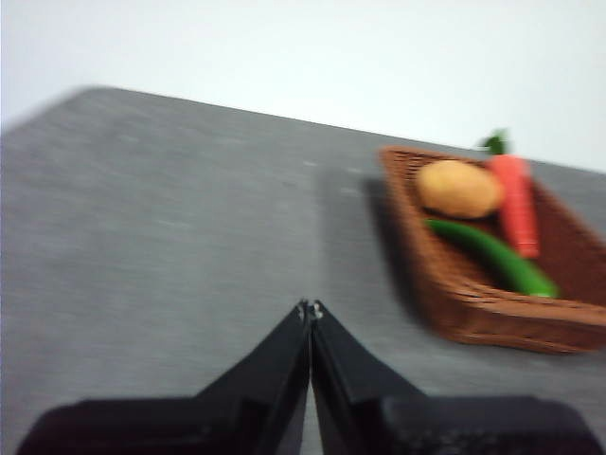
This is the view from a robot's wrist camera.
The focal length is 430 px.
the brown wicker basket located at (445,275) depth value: 28.9 centimetres
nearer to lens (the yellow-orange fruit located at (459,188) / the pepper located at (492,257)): The pepper
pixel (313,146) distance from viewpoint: 64.2 centimetres
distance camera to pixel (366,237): 43.5 centimetres
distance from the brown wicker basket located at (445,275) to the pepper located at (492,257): 12.1 centimetres
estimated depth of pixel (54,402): 22.5 centimetres
